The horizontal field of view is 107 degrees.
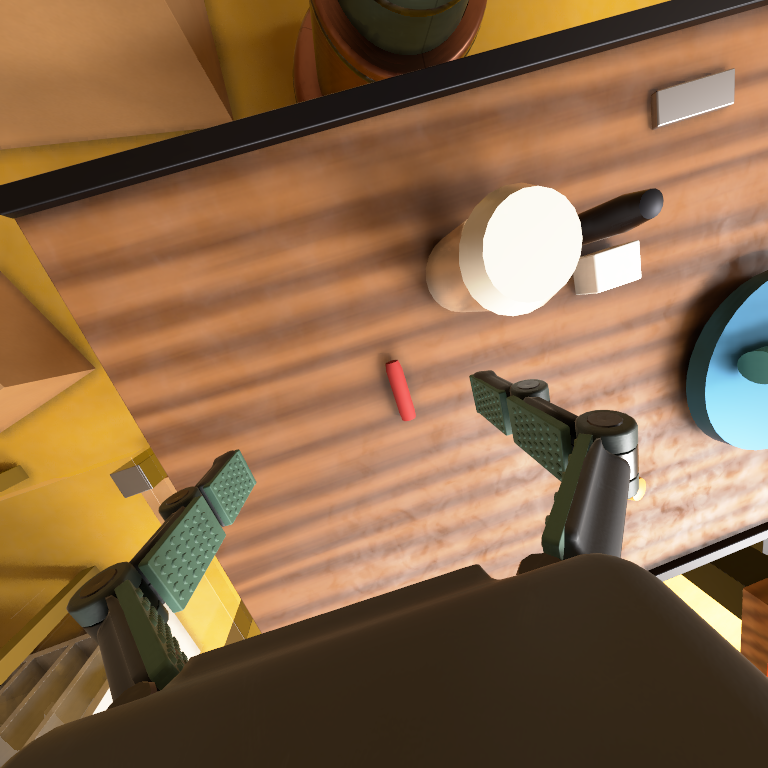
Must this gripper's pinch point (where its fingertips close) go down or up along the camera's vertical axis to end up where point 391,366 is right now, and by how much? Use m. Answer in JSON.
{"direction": "up", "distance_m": 0.047}

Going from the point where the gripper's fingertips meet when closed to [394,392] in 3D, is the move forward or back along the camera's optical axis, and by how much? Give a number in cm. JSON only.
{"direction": "forward", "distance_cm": 17.4}

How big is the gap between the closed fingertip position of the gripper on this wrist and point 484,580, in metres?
0.127

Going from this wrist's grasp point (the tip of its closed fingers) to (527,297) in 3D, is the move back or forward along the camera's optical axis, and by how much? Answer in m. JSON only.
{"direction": "forward", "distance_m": 0.051}

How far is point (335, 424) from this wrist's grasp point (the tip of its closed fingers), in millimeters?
196

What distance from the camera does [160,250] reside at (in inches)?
11.36

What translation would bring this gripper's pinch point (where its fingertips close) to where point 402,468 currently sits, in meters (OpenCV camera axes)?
(0.039, 0.087, 0.216)

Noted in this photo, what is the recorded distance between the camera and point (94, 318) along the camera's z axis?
0.294 m

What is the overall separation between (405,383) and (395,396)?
2.0 centimetres

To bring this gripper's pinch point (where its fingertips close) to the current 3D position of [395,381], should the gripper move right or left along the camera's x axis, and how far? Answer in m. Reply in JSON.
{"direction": "right", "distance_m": 0.027}

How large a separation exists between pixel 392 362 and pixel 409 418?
7.3 cm

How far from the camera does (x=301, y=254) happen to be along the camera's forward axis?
30.7 cm

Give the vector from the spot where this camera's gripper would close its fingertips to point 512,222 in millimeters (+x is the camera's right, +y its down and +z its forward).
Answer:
(106, -143, 37)

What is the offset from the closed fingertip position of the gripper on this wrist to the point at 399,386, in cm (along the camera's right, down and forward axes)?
(3.2, -2.4, 16.8)

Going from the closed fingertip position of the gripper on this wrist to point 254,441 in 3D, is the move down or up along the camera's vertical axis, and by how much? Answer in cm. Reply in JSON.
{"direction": "down", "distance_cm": 4.3}

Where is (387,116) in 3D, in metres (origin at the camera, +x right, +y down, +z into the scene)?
(0.004, -0.273, 0.290)

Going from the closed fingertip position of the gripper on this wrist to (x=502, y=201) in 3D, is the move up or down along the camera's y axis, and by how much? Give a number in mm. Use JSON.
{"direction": "up", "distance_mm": 156}

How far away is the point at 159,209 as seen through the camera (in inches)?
11.05

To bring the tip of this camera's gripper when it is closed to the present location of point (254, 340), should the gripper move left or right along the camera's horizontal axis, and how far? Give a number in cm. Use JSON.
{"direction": "left", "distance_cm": 13.3}

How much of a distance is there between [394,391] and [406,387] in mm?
15
